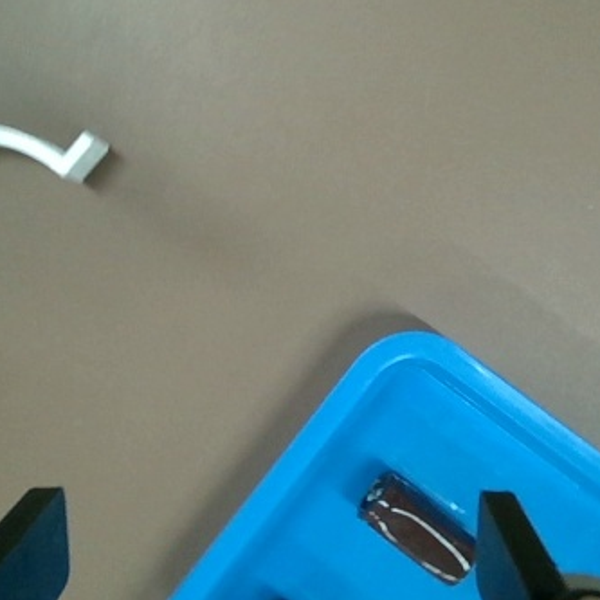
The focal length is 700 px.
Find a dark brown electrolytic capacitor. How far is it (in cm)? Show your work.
Pixel: (400, 512)
Endpoints: (403, 550), (439, 504)
Size in the image = sqrt((439 - 403)^2 + (550 - 504)^2) = 58 px
Real size: about 3.0 cm
Distance from the camera = focal length * real size / size in the image = 700 * 3.0 / 58 = 36.2 cm
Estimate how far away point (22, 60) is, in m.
0.384
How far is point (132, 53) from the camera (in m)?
0.380
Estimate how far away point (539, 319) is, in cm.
37.8
